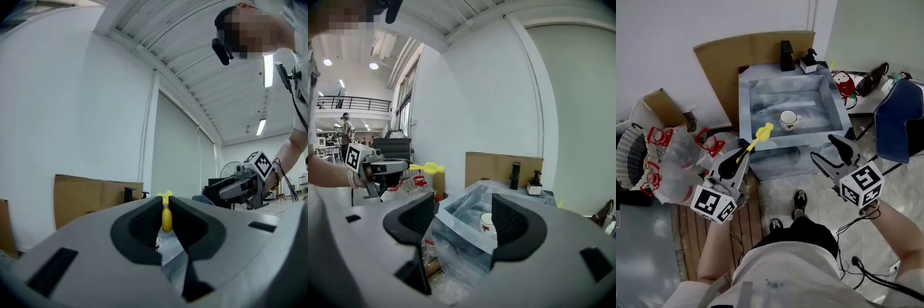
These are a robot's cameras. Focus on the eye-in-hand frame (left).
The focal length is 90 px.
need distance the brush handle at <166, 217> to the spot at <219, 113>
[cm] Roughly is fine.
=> approximately 330 cm
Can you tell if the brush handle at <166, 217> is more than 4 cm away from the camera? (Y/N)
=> Y
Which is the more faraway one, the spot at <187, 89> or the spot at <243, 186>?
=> the spot at <187, 89>
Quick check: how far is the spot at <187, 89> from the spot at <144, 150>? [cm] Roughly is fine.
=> approximately 190 cm
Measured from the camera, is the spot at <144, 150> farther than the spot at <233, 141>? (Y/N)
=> N
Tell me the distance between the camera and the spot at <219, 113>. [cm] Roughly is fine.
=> approximately 230 cm
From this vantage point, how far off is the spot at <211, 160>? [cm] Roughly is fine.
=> approximately 301 cm
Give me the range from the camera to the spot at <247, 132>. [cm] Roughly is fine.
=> approximately 227 cm
